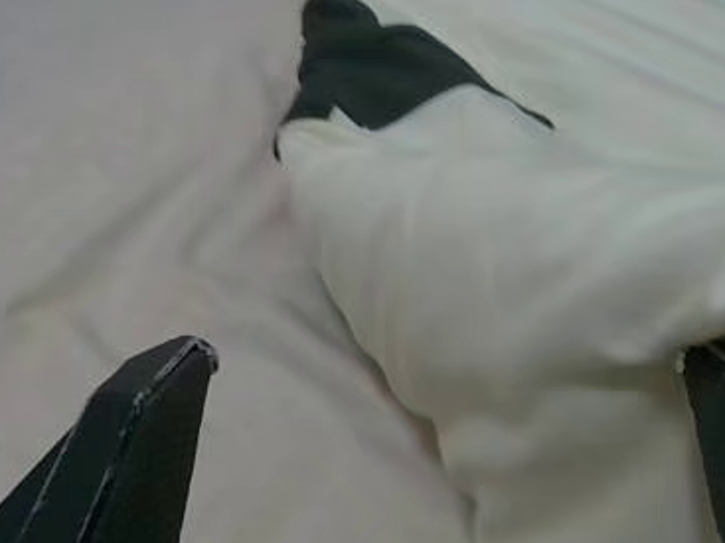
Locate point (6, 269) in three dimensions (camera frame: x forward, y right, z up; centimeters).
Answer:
(41.9, -18.3, 0.1)

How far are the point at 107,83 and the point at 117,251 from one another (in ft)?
0.64

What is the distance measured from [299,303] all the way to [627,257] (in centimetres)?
25.0

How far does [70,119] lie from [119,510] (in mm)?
494

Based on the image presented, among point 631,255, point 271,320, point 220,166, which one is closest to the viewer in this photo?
point 631,255

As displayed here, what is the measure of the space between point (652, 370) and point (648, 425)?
0.01 m

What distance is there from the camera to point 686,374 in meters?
0.10

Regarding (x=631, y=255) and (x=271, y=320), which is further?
(x=271, y=320)

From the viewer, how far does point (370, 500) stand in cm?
27.3

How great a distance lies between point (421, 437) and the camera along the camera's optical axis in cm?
28.5

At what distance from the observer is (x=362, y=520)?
0.882ft

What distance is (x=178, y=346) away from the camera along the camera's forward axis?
0.343ft

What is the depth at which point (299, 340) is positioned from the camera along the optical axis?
1.100 ft

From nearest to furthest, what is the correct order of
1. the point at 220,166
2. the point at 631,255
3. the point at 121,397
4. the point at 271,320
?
1. the point at 121,397
2. the point at 631,255
3. the point at 271,320
4. the point at 220,166

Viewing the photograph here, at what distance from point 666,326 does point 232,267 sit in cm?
29.7

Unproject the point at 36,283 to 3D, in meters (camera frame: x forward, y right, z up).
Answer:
(0.406, -0.163, -0.006)

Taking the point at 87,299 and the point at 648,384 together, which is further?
the point at 87,299

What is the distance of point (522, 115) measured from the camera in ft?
0.79

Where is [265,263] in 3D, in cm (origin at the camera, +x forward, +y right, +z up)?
(37.9, -4.5, 0.4)

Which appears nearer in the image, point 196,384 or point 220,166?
point 196,384

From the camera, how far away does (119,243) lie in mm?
414

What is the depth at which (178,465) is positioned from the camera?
0.10 metres

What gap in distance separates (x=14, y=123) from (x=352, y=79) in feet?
1.04
